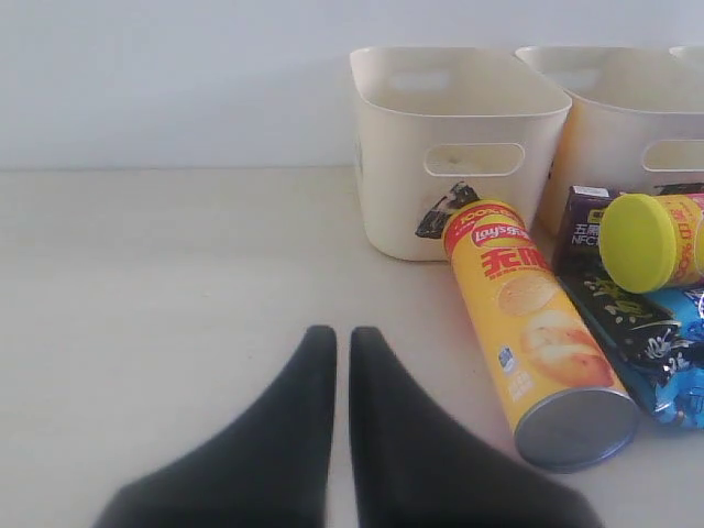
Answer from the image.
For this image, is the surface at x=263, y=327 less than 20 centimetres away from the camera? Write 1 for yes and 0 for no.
0

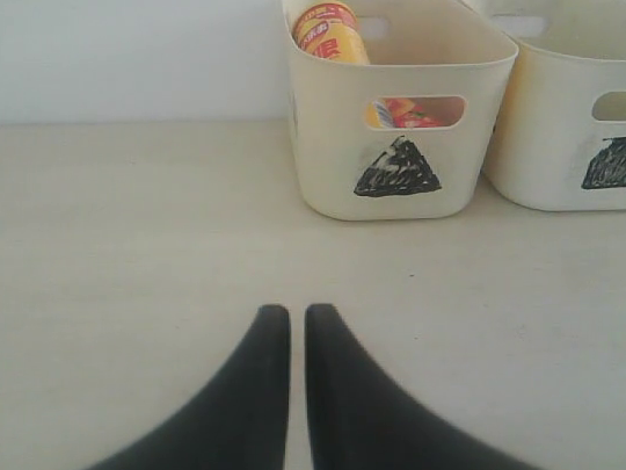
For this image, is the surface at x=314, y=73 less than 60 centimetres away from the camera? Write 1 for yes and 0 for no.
1

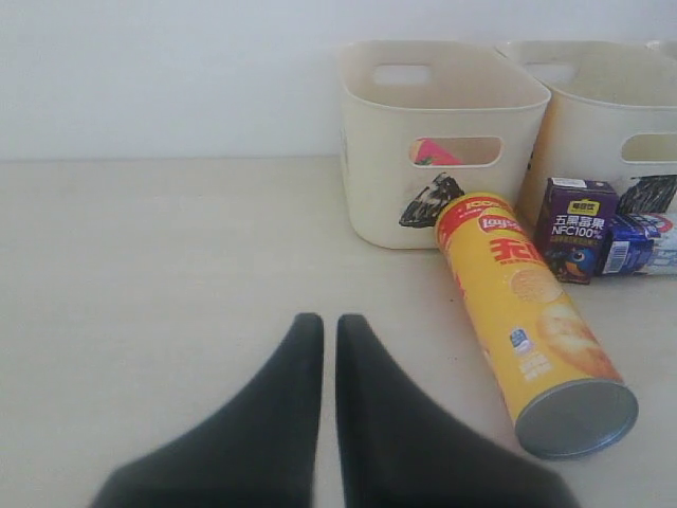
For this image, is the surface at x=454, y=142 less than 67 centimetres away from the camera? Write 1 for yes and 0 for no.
1

